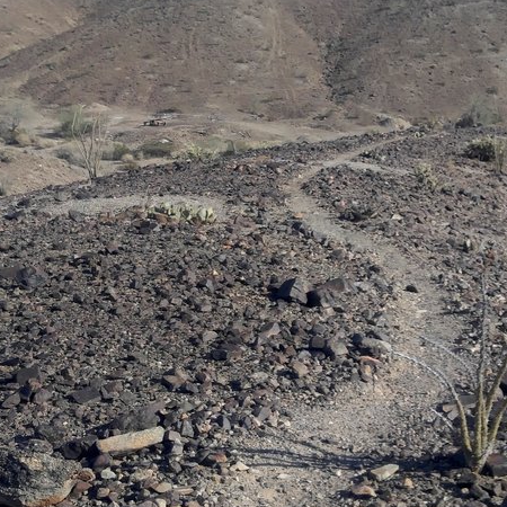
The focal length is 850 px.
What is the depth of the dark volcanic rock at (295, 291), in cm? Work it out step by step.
Endpoints: (278, 290), (309, 290)
True span ≈ 29.3 cm
Span in the image = 309 - 278 = 31 px
Distance from the camera = focal length * true span / span in the image = 850 * 29.3 / 31 = 803.4 cm
